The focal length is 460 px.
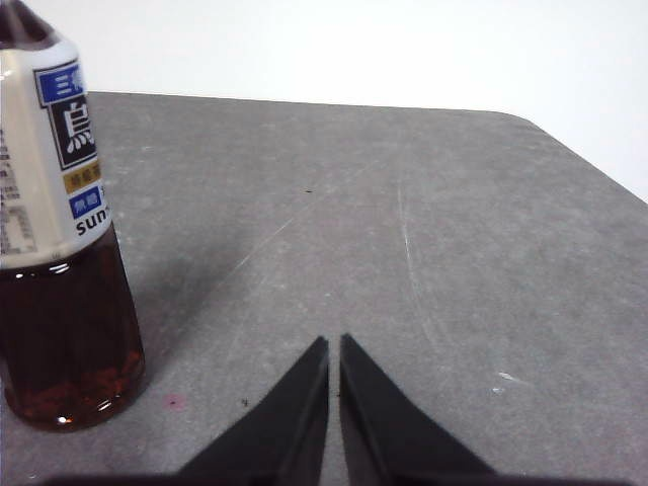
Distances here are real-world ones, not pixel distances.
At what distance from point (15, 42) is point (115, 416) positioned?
0.175 metres

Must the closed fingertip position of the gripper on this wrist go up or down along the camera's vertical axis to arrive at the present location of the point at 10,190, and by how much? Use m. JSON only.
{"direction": "up", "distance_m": 0.047}

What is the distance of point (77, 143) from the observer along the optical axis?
0.538 ft

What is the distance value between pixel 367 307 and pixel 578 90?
576mm

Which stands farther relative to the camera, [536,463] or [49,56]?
[536,463]

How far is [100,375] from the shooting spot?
0.214 meters

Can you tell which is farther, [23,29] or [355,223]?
[355,223]

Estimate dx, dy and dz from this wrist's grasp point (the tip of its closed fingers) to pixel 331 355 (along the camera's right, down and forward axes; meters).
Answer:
(-0.001, 0.040, 0.154)

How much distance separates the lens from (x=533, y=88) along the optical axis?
68.6cm

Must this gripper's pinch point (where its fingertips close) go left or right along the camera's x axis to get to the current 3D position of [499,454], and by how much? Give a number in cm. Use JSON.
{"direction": "right", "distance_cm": 8.4}

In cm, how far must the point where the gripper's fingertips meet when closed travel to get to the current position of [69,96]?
12.5

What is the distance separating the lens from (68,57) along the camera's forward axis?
6.10 inches

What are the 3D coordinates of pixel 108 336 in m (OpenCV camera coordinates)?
(-0.102, 0.044, 0.210)

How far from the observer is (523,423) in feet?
0.817

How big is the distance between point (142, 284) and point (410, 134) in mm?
426

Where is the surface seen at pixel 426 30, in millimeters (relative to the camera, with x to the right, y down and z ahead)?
(132, -295, 641)

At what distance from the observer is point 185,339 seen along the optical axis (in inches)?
10.88

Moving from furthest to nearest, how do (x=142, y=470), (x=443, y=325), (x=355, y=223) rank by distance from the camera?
(x=355, y=223) → (x=443, y=325) → (x=142, y=470)

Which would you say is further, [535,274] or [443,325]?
[535,274]

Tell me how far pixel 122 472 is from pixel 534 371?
9.15 inches

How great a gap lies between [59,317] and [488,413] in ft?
0.712

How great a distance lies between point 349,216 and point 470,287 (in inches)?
5.01

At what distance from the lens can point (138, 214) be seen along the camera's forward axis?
385mm

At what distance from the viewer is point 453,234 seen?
0.409 m

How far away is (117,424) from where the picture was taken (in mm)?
226

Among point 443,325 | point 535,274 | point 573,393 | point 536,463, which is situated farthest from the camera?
point 535,274

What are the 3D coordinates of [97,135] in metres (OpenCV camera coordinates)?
(-0.260, -0.118, 0.509)
